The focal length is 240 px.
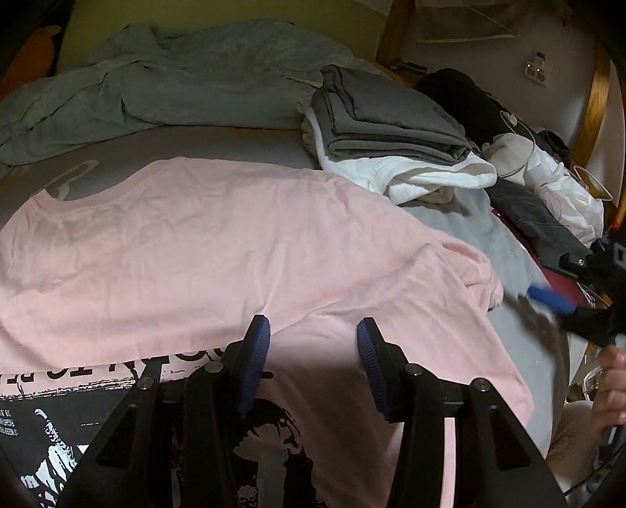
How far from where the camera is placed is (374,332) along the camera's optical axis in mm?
98

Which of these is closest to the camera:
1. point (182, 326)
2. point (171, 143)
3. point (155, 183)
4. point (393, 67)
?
point (182, 326)

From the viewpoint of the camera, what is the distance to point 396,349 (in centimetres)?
8.6

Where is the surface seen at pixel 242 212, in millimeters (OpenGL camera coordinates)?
(-46, 33, -155)

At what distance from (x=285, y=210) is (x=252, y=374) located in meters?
0.110

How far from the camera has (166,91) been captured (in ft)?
0.853

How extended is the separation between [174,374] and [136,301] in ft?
0.167

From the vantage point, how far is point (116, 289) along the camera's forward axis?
0.326 feet

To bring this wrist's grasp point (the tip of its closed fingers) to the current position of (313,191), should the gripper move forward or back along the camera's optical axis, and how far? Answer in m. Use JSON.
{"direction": "forward", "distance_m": 0.039}

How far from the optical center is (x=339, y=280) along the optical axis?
0.131 metres

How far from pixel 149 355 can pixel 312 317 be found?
0.266ft

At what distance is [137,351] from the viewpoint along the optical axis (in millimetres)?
83

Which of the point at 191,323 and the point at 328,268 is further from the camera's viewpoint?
the point at 328,268

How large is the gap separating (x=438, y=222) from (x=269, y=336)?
0.666ft

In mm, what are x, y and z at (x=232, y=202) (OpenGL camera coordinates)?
(-56, 42, -161)

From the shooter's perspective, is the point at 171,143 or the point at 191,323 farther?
the point at 171,143

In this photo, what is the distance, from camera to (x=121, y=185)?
0.158 m

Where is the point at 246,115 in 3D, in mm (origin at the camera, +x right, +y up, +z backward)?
(-101, 228, -318)

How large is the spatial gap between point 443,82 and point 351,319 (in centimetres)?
74.3

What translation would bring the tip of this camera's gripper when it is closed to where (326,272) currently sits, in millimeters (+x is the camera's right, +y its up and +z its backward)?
(8, 29, -2)

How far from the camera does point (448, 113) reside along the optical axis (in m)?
0.484

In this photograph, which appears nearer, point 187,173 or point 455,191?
point 187,173

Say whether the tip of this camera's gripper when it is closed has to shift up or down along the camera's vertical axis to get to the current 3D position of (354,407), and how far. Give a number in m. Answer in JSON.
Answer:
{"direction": "down", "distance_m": 0.027}

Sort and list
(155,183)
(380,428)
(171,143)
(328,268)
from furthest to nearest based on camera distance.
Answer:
(171,143) → (155,183) → (328,268) → (380,428)

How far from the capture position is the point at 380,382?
74 millimetres

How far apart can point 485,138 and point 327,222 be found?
55.3cm

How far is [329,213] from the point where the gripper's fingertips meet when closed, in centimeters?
7.3
